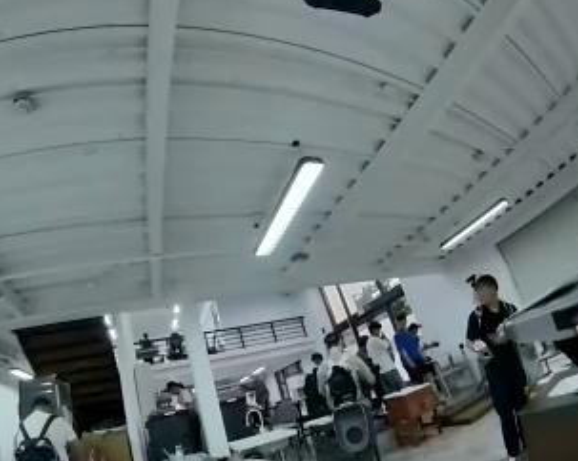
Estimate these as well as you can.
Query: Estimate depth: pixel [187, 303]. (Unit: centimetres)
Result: 312.9 cm.
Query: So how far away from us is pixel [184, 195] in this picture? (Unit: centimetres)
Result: 220.1 cm.
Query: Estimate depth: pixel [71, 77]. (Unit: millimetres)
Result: 1233 mm.
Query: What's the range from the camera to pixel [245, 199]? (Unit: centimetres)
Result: 250.7 cm.
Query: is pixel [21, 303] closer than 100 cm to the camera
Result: No.
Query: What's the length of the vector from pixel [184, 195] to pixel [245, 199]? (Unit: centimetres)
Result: 53.0 cm.
